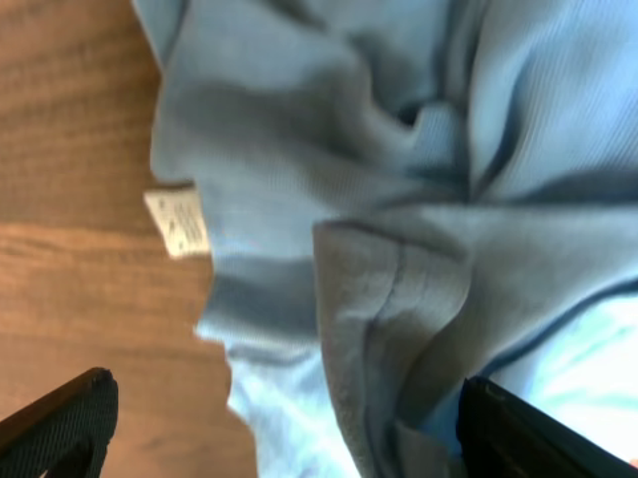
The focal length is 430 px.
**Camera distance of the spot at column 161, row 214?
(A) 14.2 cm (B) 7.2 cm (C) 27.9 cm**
(A)

